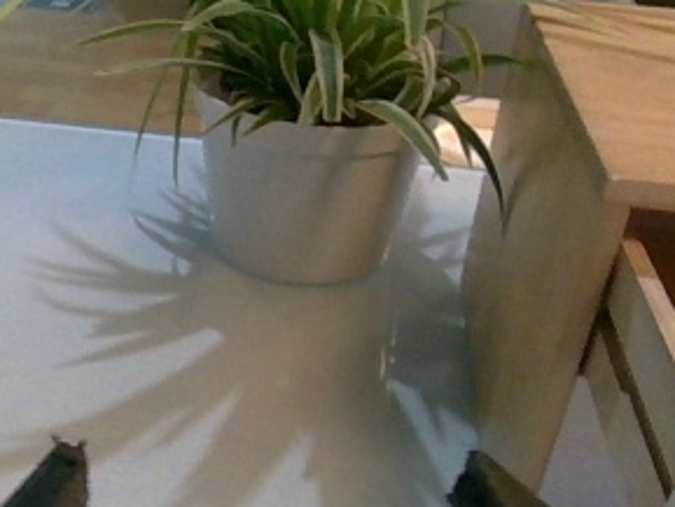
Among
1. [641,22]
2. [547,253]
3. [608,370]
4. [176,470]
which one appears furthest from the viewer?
[641,22]

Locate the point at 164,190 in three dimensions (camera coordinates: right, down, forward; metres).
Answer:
(-0.144, -0.052, 0.766)

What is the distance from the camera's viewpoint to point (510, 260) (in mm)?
523

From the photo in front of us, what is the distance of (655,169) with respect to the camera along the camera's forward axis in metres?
0.382

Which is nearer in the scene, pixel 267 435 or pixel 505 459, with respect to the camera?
pixel 505 459

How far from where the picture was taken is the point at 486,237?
0.603m

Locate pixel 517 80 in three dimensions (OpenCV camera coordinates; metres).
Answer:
(0.103, -0.101, 0.577)

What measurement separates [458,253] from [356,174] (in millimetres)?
164

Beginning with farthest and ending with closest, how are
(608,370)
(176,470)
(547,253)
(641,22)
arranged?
(641,22)
(176,470)
(547,253)
(608,370)

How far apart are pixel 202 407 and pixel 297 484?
0.263 ft

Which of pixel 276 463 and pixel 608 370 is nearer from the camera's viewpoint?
pixel 608 370

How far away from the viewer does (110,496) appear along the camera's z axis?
1.553 feet

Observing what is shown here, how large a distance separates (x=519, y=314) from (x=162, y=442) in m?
0.204

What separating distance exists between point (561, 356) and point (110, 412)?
260mm

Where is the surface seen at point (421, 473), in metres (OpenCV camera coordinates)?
(0.045, 0.122, 0.528)

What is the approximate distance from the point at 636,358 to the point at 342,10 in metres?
0.297

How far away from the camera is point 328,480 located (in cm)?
51.0

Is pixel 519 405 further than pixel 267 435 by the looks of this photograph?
No

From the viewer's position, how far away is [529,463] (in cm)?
44.0

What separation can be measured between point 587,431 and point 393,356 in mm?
206

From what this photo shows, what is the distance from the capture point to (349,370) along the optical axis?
0.599 meters

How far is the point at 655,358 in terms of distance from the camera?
1.120ft

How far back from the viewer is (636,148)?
0.396 meters
